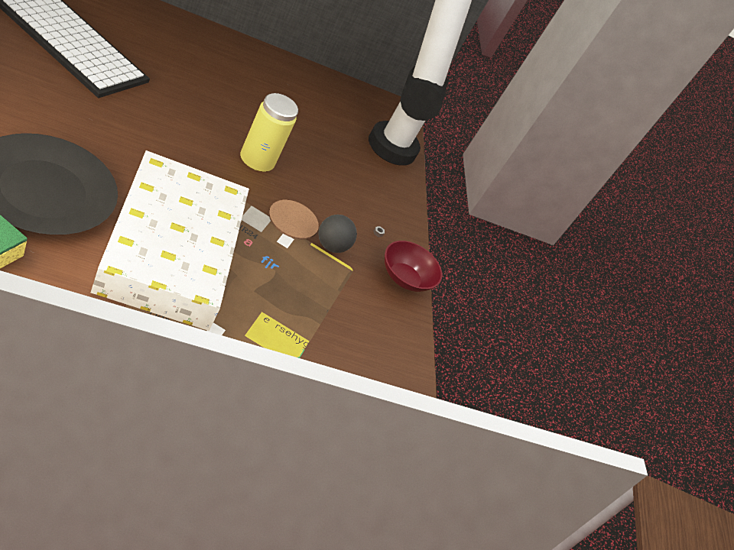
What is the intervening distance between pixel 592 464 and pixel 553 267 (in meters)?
2.328

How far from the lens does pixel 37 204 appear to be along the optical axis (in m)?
1.357

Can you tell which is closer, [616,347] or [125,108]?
[125,108]

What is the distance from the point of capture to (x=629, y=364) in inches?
116.49

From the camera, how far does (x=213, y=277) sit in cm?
133.6

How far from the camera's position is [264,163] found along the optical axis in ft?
5.360

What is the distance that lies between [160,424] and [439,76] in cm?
110.9

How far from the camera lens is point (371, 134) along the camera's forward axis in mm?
1866

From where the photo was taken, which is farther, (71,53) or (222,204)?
(71,53)

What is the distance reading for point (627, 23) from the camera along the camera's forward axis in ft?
8.499

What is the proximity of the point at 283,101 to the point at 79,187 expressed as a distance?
0.408 m

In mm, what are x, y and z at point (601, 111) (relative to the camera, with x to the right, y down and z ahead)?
(785, -549, 2817)

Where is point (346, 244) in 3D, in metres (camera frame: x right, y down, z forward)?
(-0.037, -0.057, 1.547)

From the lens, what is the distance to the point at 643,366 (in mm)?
2987

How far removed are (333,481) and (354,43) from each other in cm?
130.7

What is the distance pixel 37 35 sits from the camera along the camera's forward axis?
1620 mm

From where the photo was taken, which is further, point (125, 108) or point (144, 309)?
point (125, 108)
